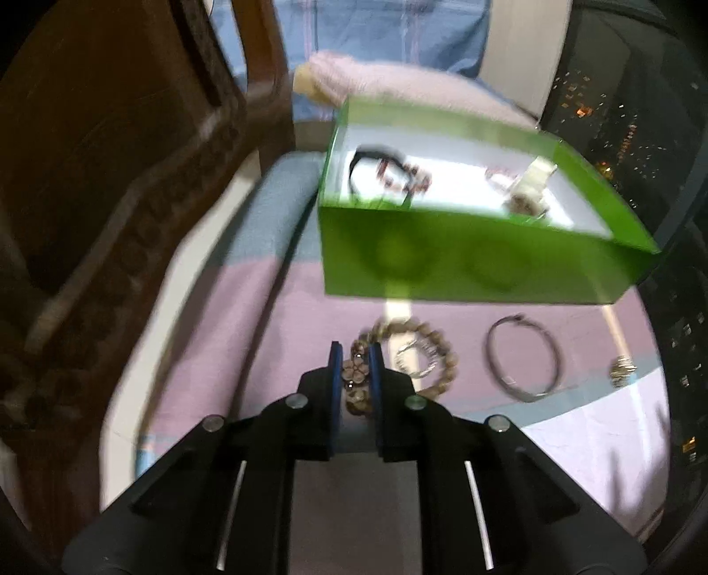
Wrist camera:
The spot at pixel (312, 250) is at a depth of 7.4 inches.
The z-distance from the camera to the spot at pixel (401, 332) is 6.0 inches.
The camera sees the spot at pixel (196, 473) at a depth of 1.7 inches.
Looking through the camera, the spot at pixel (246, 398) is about 4.8 inches away.
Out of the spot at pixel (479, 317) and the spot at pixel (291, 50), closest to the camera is the spot at pixel (479, 317).
